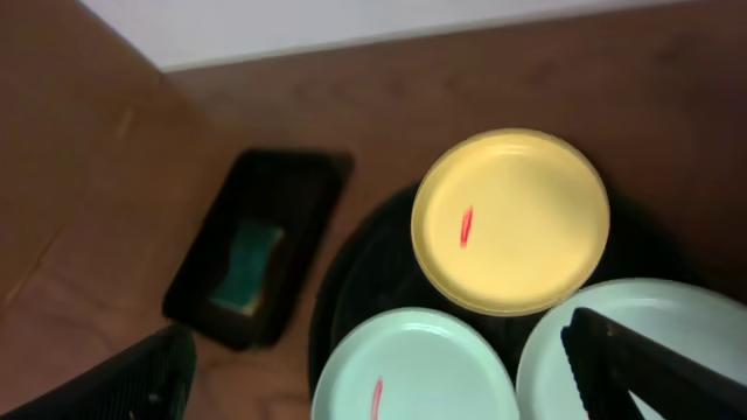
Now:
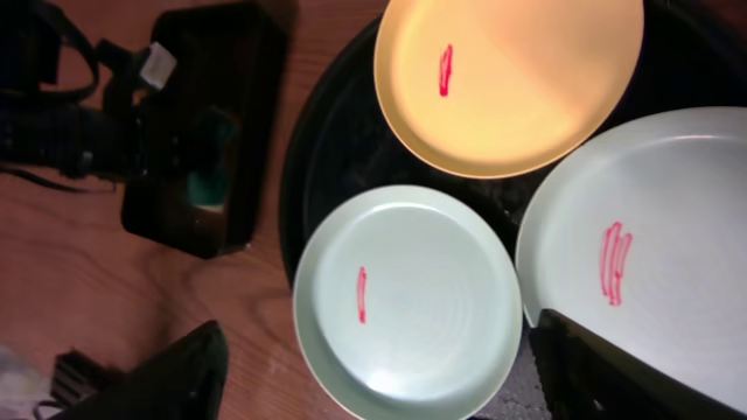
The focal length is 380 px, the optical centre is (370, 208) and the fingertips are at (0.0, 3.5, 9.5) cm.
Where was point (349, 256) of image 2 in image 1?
[369, 367]
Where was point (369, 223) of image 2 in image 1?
[390, 340]
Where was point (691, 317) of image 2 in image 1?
out of view
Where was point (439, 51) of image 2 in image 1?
[463, 212]
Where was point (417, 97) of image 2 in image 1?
[442, 243]
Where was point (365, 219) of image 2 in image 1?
[388, 336]
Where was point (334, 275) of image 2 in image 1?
[353, 384]
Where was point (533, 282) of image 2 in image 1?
[532, 412]
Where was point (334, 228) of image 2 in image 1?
[360, 339]
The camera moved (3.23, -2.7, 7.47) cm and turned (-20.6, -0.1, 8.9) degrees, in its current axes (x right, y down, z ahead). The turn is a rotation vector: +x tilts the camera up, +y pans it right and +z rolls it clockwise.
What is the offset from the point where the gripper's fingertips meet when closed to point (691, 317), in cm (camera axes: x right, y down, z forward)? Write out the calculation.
Same point in image 1: out of view, so can't triangulate
Depth ≈ 22.4 cm
Right of the camera ≈ 19.2 cm
Down from the camera ≈ 6.5 cm
From the fingertips = (right, down, depth) − fingertips = (19.2, 6.5, 22.4) − (0.0, 3.5, 9.5) = (19.2, 3.0, 12.9) cm
Would the fingertips close on that exact spot? no
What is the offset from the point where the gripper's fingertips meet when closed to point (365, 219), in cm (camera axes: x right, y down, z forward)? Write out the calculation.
Same point in image 1: (388, 336)
Lens distortion: small
With the camera's turn undone = (388, 336) rotated by (20.6, 0.1, -8.9) degrees = (396, 191)
Disparity in x = 396 − 365 = 31 px
Pixels from centre = 396 − 370 = 26 px
Depth = (focal length × move right − pixels from centre × move ahead) ÷ disparity = (380 × 3.23 − 26 × 7.47) ÷ 31 = (1227.4 − 194.22) ÷ 31 = 1033.18 ÷ 31 = 33.3 cm
Right of the camera = (x − centre x) × depth ÷ focal length = (365 − 370) × 33.3 ÷ 380 = -0.4 cm
Down from the camera = (y − centre y) × depth ÷ focal length = (219 − 208) × 33.3 ÷ 380 = 1.0 cm
From the fingertips = (right, down, depth) − fingertips = (-0.4, 1.0, 33.3) − (0.0, 3.5, 9.5) = (-0.4, -2.5, 23.8) cm
Would the fingertips close on that exact spot? no
